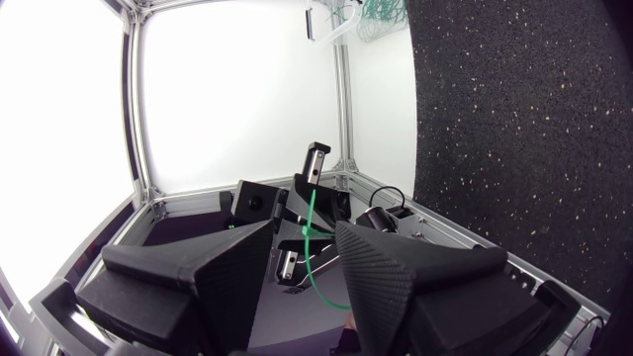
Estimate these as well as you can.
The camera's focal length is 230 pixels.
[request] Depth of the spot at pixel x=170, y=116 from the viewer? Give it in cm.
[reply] 65.3
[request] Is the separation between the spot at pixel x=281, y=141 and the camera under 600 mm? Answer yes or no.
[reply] No
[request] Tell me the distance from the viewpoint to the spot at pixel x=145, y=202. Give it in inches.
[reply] 24.0
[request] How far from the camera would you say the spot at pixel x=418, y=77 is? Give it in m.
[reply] 0.437
